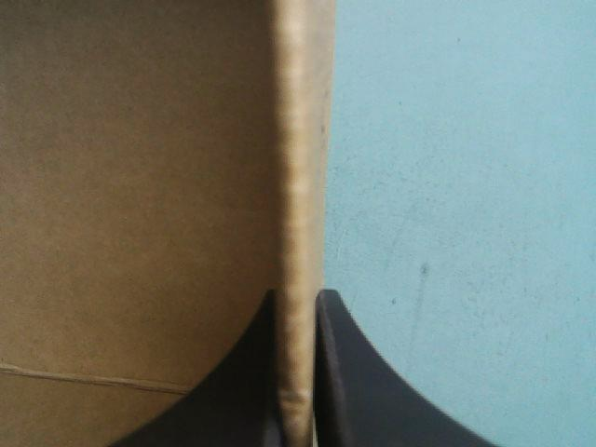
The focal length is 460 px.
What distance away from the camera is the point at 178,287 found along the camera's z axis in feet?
0.561

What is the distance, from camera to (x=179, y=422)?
6.5cm

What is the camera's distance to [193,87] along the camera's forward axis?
0.153 meters

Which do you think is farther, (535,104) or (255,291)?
(535,104)

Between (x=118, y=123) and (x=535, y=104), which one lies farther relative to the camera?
(x=535, y=104)

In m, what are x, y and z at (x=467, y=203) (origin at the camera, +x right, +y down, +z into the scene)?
(0.147, 0.001, 0.395)

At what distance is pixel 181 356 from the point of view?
0.586ft

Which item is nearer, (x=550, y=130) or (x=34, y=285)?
(x=34, y=285)

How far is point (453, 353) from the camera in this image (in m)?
0.367

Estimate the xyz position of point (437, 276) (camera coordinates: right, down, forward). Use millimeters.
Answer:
(116, 61, 379)

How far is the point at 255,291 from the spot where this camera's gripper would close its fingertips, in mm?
50

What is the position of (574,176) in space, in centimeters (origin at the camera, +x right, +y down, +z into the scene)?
(24.5, -2.2, 41.0)

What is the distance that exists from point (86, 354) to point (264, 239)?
0.278ft

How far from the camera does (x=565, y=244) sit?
0.396 m

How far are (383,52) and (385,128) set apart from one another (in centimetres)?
7.3

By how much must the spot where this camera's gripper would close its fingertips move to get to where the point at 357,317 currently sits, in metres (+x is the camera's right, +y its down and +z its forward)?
(0.047, 0.059, 0.242)

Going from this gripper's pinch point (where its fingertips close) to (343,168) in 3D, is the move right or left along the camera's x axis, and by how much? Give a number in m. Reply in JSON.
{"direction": "right", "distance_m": 0.038}

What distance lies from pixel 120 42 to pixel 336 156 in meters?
0.255

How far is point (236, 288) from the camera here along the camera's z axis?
17.0cm

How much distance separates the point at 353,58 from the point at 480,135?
0.434 feet

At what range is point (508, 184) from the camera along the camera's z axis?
1.321ft

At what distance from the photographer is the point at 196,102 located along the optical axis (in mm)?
155

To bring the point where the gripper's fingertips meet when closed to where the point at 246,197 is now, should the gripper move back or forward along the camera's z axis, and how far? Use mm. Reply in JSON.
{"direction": "forward", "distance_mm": 39}

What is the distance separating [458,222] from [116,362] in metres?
0.299

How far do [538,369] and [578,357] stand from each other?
1.44 inches
